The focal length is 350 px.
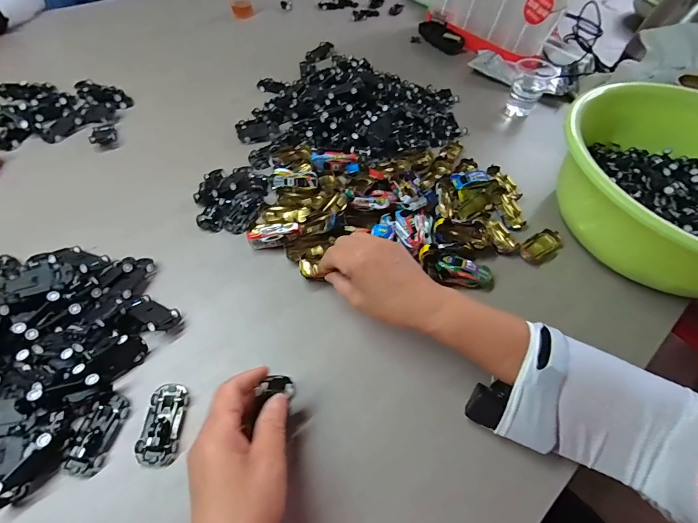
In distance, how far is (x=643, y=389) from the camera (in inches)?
11.45

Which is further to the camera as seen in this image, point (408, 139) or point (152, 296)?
point (408, 139)

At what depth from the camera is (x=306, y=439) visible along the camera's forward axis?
1.033ft

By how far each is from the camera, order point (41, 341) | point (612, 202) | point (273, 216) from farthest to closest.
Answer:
point (273, 216) > point (612, 202) > point (41, 341)

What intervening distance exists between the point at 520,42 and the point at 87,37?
3.038ft

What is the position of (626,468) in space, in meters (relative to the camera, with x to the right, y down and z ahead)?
(0.222, 0.166, 0.283)

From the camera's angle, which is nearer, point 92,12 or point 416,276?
point 416,276

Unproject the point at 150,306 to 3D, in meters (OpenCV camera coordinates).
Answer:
(-0.209, 0.047, 0.373)

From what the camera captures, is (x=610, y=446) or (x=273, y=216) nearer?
(x=610, y=446)

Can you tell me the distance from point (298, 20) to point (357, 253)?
76.1 cm

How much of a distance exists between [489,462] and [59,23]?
111.4cm

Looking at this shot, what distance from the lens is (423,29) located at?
0.792 metres

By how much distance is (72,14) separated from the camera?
30.35 inches

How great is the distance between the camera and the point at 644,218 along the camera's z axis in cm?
34.3

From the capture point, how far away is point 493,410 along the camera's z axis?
31.5 centimetres

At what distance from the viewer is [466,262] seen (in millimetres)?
413

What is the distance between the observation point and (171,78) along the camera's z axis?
76.1cm

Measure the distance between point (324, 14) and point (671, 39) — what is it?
687mm

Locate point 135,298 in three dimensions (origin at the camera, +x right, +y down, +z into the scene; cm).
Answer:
(-22.8, 3.9, 37.9)

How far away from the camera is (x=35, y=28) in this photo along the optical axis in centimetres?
74.2

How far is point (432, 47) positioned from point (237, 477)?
86.8 cm

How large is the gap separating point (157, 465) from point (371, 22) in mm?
930

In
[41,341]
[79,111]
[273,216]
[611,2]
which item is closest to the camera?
[41,341]
